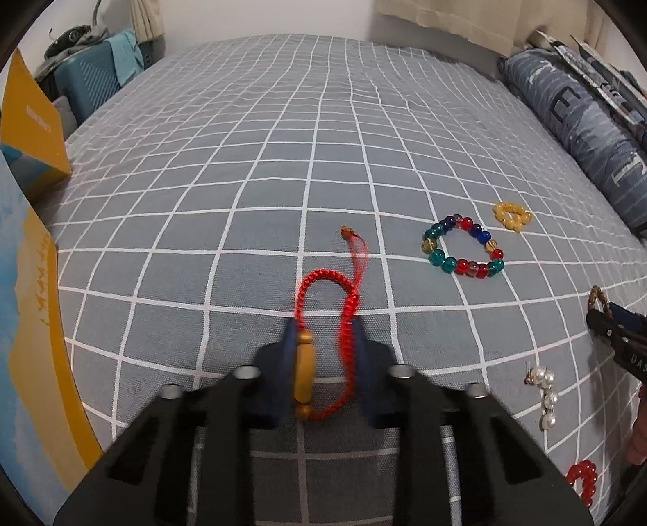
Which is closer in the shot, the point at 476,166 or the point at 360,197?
the point at 360,197

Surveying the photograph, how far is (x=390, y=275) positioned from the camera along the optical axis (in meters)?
0.143

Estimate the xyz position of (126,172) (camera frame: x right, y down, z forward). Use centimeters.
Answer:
(-22.0, -10.2, 20.4)

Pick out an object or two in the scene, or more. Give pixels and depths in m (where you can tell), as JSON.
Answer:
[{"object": "red cord bracelet", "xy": [325, 292]}, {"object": "bed", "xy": [283, 169], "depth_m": 0.203}]

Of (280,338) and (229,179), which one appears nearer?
(280,338)

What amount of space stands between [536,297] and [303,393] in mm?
177

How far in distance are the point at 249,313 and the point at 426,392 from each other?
0.300 feet

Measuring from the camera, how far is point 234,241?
150 mm

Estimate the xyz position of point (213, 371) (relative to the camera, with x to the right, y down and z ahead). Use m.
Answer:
(-0.052, 0.051, 0.103)

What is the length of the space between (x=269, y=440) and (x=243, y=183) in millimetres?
178

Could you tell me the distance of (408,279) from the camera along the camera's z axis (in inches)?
5.59

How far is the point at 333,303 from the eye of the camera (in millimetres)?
130

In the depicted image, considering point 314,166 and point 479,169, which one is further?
point 479,169

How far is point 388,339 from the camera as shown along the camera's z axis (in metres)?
0.119

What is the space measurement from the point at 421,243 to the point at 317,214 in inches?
2.89

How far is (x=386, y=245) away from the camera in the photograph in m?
0.157

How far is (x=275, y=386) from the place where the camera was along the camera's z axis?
0.072 m

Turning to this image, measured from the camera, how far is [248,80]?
41.7 centimetres
